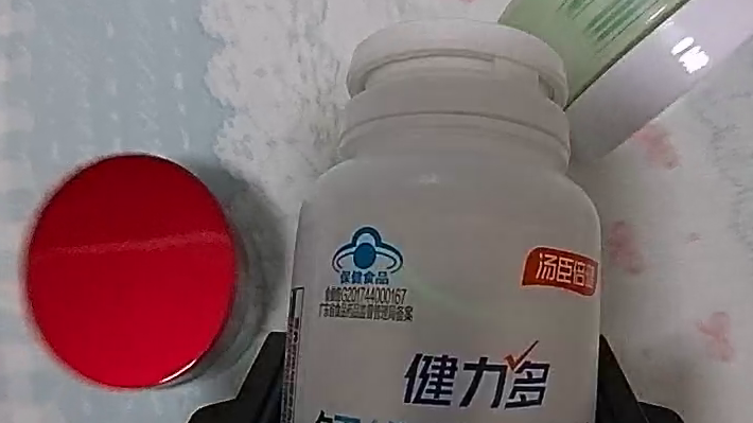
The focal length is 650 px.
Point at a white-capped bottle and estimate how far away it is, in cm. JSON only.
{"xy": [440, 352], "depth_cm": 8.3}
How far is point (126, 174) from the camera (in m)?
0.12
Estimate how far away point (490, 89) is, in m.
0.10
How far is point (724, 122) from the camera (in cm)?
16.8
